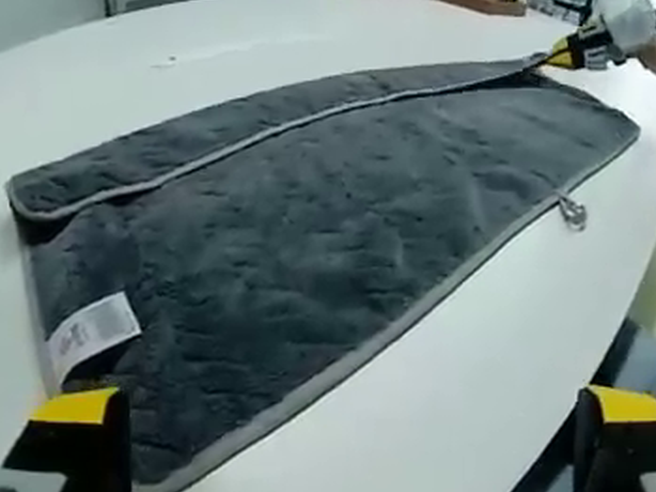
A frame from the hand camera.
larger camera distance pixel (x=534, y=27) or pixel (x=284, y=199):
Pixel (x=534, y=27)
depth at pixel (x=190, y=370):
16.6 centimeters
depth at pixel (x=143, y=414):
14.8 centimeters
